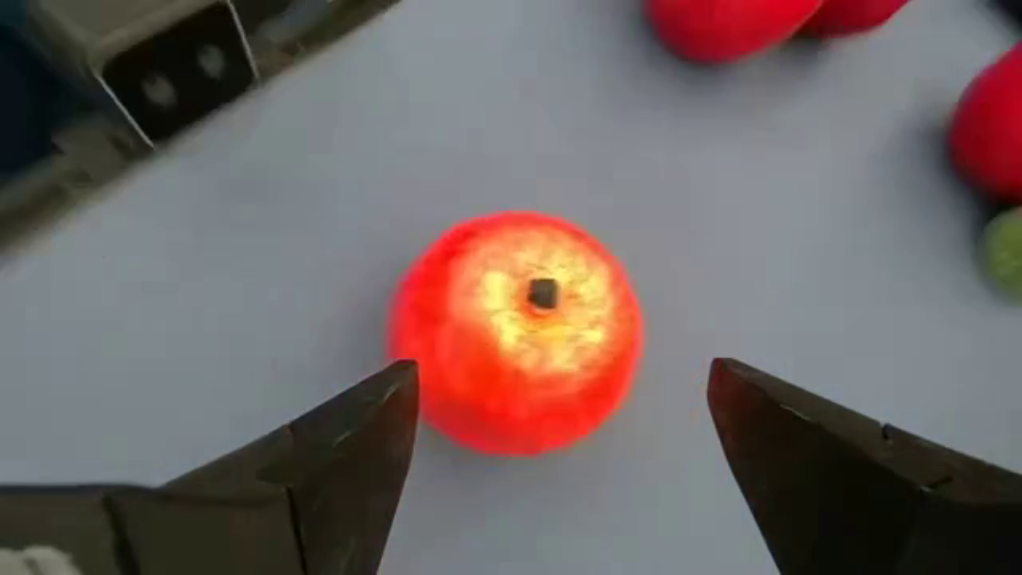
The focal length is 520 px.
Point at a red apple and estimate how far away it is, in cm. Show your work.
Location: (714, 31)
Opposite edges: (657, 31), (794, 31)
Span in pixels = 794 − 657 = 137 px
Real span ≈ 5.8 cm
Depth = focal length × real span / span in pixels = 520 × 5.8 / 137 = 22.0 cm
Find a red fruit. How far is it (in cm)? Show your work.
Location: (516, 326)
Opposite edges: (463, 224), (574, 442)
Span in pixels = √((574 − 463)² + (442 − 224)²) = 245 px
Real span ≈ 6.3 cm
Depth = focal length × real span / span in pixels = 520 × 6.3 / 245 = 13.4 cm
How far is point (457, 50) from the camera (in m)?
0.21
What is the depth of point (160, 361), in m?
0.15
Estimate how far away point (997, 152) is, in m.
0.25
